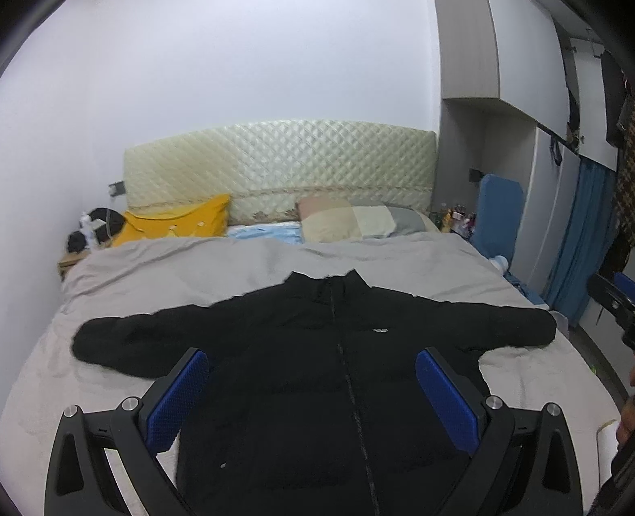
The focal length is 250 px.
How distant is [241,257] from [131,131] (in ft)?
3.619

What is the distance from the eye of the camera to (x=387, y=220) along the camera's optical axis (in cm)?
107.4

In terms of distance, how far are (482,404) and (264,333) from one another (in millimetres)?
483

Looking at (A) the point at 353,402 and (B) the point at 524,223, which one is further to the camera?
(B) the point at 524,223

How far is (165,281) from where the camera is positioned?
0.722 m

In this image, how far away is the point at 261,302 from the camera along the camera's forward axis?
576 mm

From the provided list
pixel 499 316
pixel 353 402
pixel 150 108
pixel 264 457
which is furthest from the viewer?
pixel 150 108

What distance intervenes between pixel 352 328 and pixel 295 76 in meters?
1.224

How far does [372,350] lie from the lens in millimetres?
468

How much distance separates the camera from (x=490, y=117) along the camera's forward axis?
1.093 metres

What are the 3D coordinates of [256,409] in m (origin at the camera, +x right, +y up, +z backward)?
(-0.100, -0.247, -0.345)

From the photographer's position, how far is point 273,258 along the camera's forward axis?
0.832 m

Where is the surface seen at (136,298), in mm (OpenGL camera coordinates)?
(-583, -119, -639)

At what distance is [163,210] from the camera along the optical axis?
1.135 m

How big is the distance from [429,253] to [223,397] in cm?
83.4

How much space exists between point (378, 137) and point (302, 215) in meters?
0.579

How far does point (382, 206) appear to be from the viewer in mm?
1143

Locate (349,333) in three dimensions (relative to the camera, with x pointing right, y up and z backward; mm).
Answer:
(69, -163, -518)

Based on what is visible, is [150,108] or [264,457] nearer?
[264,457]

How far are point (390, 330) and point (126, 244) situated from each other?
1082 millimetres

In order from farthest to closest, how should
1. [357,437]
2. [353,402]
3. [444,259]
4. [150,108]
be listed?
[150,108] → [444,259] → [353,402] → [357,437]

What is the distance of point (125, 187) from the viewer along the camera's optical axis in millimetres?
1050
